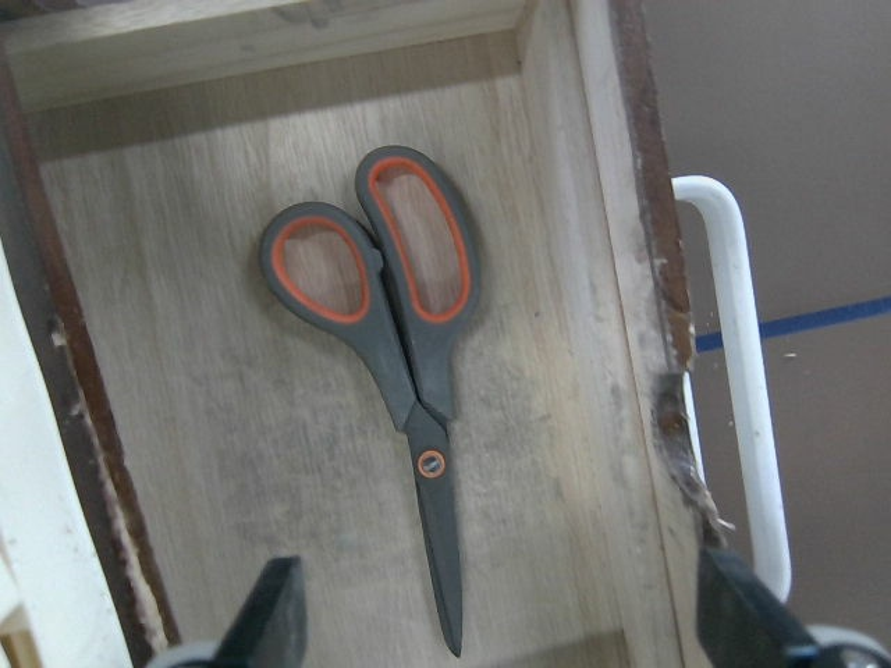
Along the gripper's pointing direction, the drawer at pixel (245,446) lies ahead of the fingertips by 8.9cm.
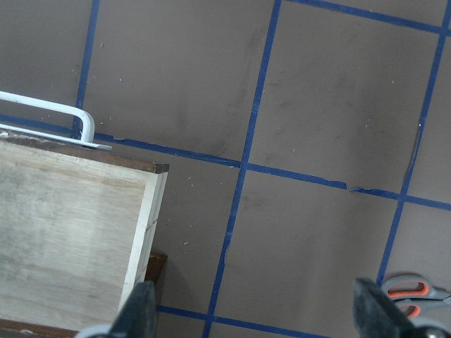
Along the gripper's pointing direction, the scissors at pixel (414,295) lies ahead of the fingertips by 32.0cm.
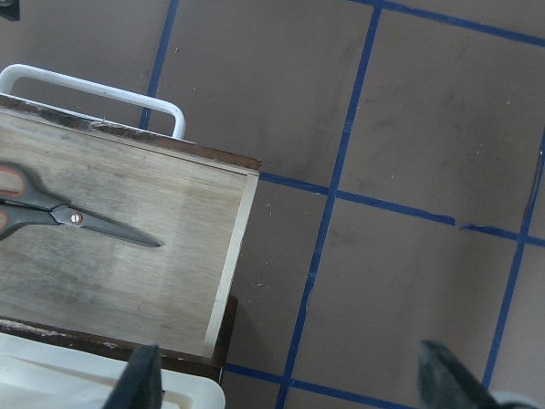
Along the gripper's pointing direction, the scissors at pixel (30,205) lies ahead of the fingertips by 23.1cm.
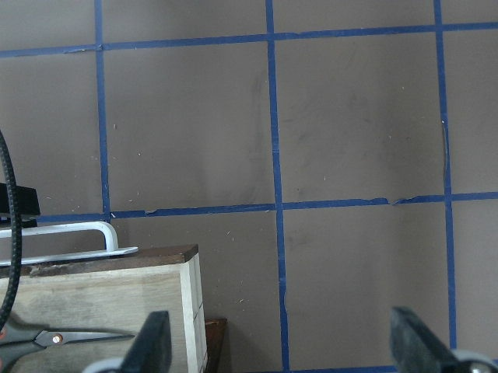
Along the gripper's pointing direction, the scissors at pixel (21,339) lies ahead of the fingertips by 18.7cm.
